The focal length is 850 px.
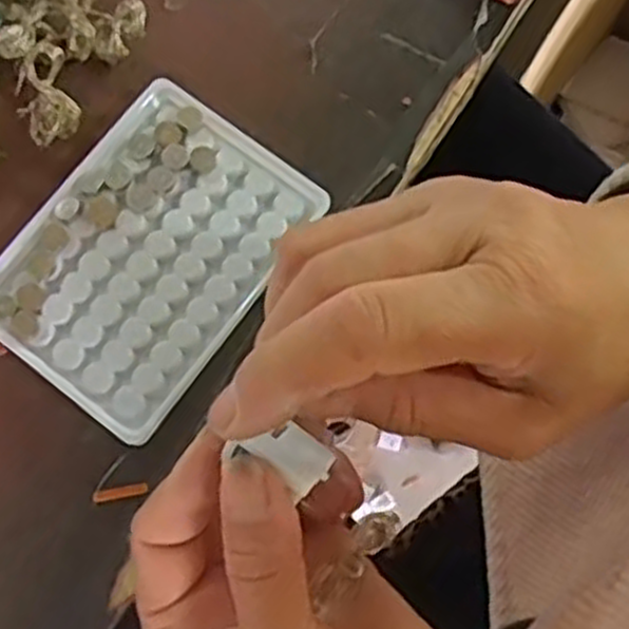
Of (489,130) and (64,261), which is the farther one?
(489,130)

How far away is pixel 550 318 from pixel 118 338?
19.8cm

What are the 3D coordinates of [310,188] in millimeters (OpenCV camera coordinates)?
(-2, -53, 355)

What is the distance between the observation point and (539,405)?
22.4 cm

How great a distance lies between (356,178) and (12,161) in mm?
150

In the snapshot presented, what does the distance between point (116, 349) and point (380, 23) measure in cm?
18.9

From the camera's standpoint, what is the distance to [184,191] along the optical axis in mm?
355

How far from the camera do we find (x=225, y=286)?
0.35m

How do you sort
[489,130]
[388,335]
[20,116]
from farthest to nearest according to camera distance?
[489,130] → [20,116] → [388,335]

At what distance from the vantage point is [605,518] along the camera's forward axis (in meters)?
0.40

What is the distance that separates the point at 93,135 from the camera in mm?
371

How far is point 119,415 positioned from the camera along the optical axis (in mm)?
334

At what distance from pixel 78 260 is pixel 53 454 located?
0.263 ft

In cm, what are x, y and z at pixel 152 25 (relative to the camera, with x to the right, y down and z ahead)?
(-7.4, -13.2, 38.5)

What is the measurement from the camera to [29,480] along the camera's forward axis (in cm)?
33.7

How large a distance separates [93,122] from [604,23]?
0.83 metres

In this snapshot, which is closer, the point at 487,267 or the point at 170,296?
the point at 487,267

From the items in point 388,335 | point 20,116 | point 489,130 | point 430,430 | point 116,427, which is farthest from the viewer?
point 489,130

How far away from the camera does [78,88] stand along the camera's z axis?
37.4 centimetres

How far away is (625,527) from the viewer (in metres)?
0.39

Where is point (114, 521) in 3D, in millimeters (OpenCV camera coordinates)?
(-79, 82, 332)

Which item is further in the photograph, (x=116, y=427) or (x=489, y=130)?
(x=489, y=130)

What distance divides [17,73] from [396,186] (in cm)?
17.0
